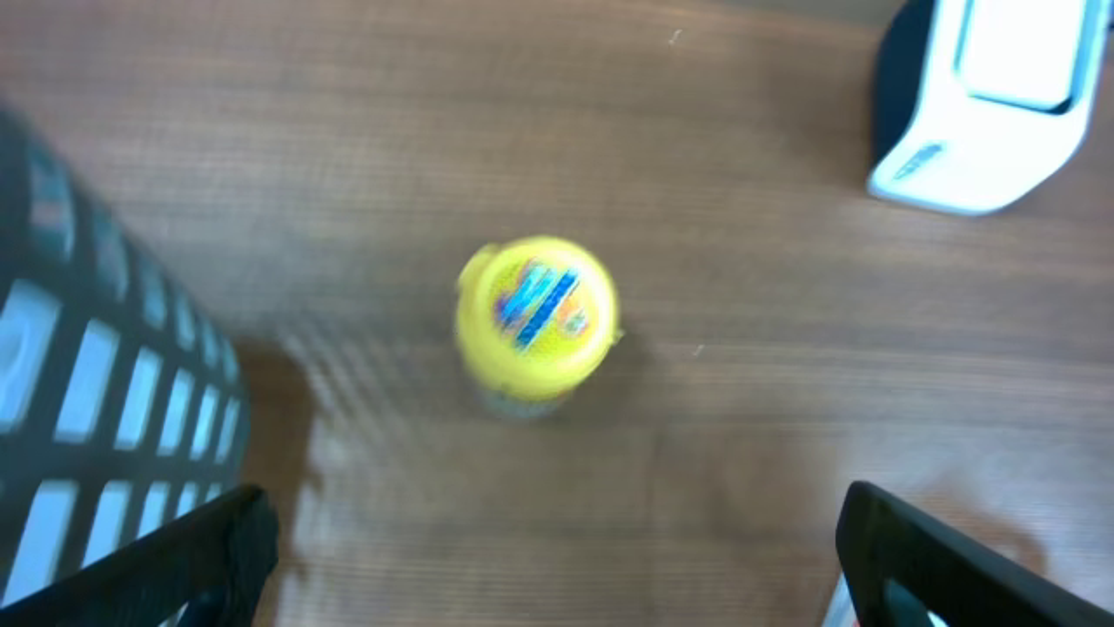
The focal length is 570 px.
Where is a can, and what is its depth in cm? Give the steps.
Pixel: (540, 333)
Endpoints: (456, 335), (617, 320)
Size in the image = √((617 - 456)² + (335 - 320)²) = 162 px
True size ≈ 5.7 cm
Distance from the camera = focal length · true size / size in the image = 570 · 5.7 / 162 = 20.1 cm
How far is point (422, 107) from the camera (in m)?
0.32
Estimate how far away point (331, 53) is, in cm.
32.5
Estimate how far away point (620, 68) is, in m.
0.35
